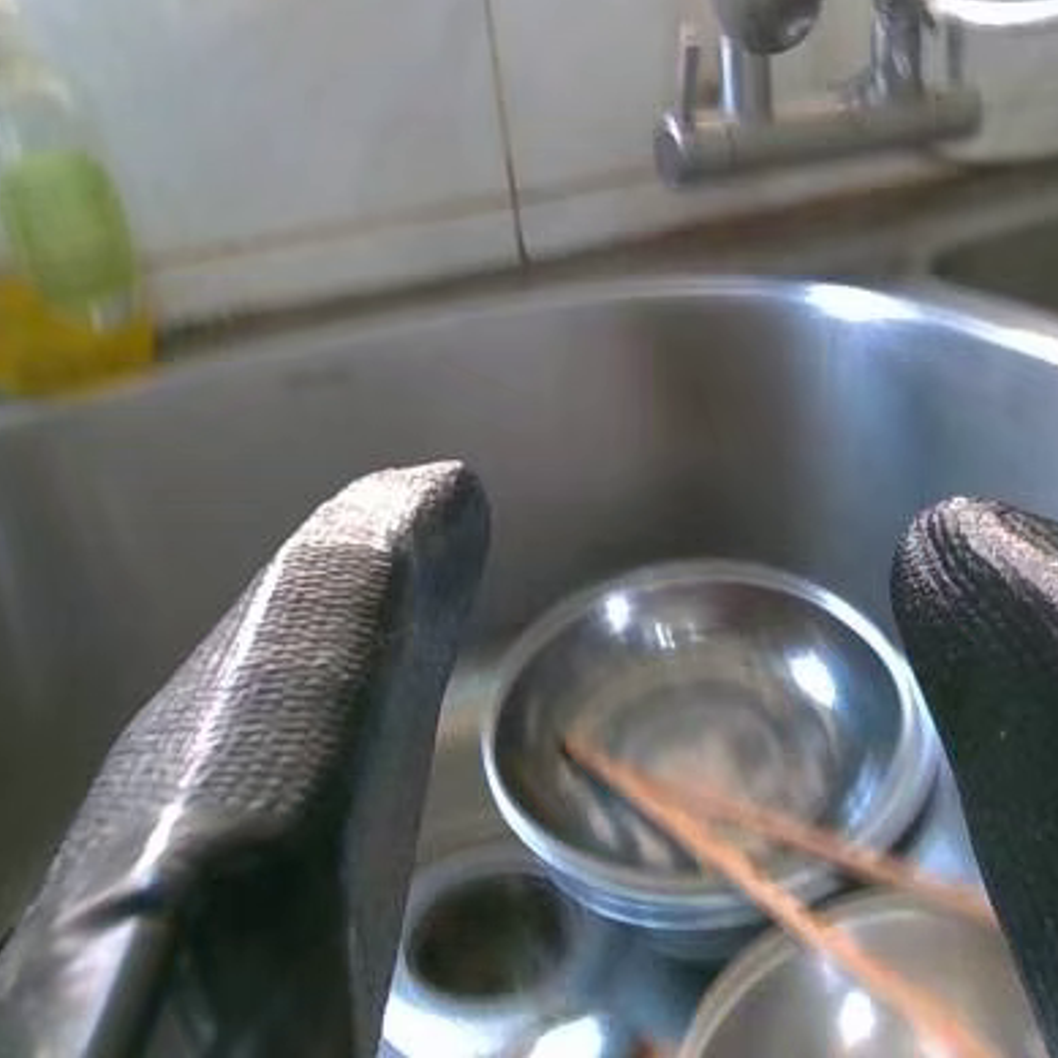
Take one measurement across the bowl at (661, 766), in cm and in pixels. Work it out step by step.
True size ≈ 16.4 cm
Endpoints: (534, 853), (872, 624)
Apparent size = √((872 - 534)² + (853 - 624)²) = 408 px
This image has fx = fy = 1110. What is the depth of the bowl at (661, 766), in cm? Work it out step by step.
Distance = focal length · true size / apparent size = 1110 · 16.4 / 408 = 44.6 cm
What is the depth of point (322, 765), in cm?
6.1
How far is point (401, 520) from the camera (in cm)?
8.2
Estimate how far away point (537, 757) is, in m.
0.446
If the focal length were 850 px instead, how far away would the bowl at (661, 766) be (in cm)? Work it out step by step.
Distance = focal length · true size / apparent size = 850 · 16.4 / 408 = 34.2 cm
